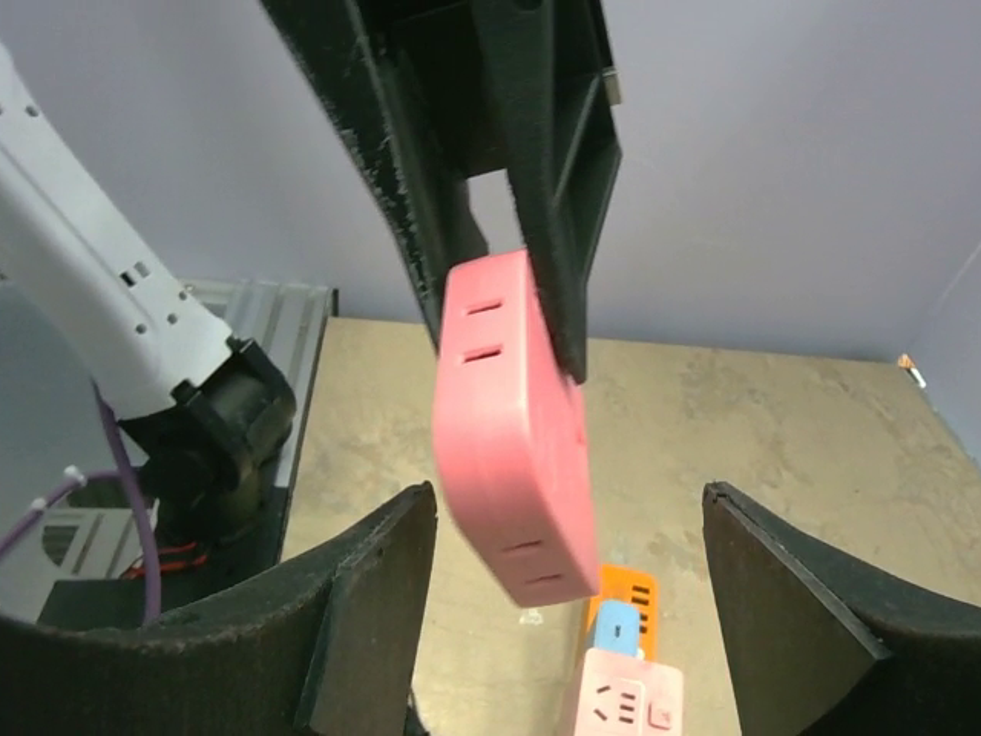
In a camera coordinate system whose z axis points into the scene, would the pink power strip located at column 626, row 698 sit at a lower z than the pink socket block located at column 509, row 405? no
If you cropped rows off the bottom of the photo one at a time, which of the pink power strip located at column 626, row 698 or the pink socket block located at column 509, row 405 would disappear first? the pink power strip
